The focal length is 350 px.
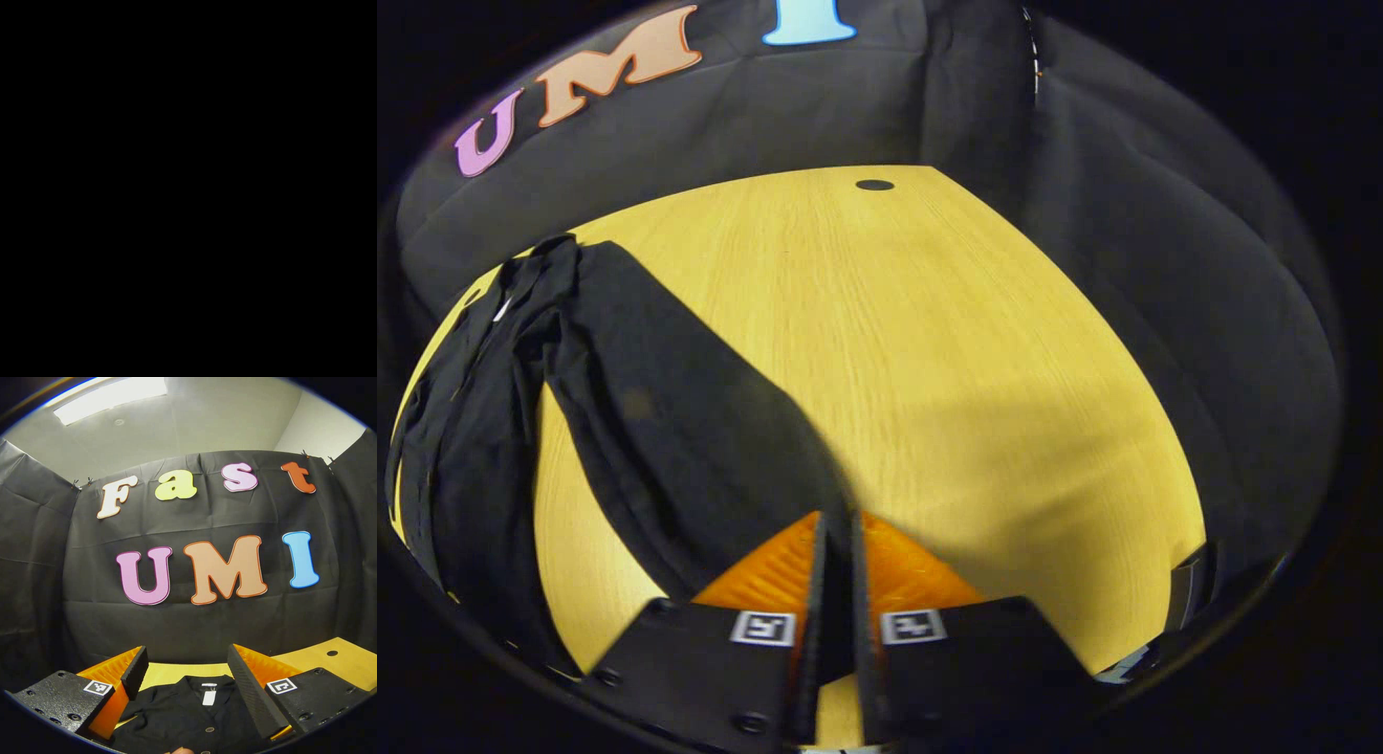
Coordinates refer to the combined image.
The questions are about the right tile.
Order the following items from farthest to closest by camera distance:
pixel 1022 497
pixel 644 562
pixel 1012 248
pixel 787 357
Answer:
1. pixel 1012 248
2. pixel 787 357
3. pixel 1022 497
4. pixel 644 562

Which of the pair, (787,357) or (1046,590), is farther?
(787,357)

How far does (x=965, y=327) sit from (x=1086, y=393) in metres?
0.094

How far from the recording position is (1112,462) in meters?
0.163

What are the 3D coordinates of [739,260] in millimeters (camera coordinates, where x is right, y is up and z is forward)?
(-117, 119, 267)

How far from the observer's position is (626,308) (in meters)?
0.222

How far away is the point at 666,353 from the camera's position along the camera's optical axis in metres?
0.190

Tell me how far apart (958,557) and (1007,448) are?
0.067 meters

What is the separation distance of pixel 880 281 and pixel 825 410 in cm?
13.2

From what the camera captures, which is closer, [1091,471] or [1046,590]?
[1046,590]

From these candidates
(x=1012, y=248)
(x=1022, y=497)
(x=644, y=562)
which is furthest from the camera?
(x=1012, y=248)

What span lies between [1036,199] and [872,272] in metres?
0.730

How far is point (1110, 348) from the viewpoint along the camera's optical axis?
226mm

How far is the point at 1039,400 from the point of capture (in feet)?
0.618

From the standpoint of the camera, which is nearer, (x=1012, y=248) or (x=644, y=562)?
(x=644, y=562)

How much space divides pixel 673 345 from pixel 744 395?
7.5 cm

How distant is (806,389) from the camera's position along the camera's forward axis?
17.9cm

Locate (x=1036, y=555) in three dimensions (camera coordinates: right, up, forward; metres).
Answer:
(0.077, -0.091, 0.129)

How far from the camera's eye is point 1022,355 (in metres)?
0.211

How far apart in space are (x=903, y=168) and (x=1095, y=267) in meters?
0.480

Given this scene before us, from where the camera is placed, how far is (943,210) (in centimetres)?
37.4

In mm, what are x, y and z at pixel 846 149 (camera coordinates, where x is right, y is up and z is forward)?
(-45, 521, 548)

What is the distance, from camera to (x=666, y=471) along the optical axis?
136mm
